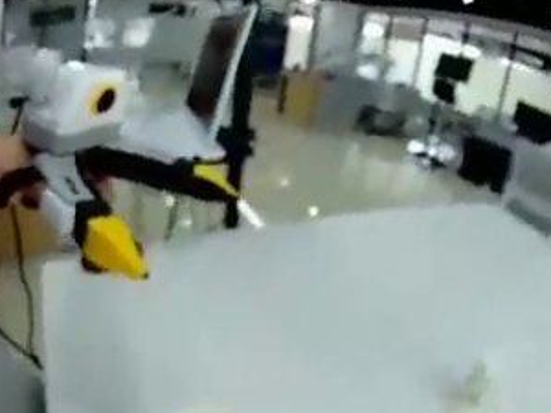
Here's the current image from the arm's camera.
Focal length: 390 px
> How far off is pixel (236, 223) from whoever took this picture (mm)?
880 mm
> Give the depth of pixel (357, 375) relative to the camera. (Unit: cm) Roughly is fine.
42 cm
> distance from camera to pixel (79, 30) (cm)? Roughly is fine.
526 cm
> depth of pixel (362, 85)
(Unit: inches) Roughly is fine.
215 in
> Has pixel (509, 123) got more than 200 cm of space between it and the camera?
yep
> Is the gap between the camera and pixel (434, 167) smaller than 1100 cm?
yep
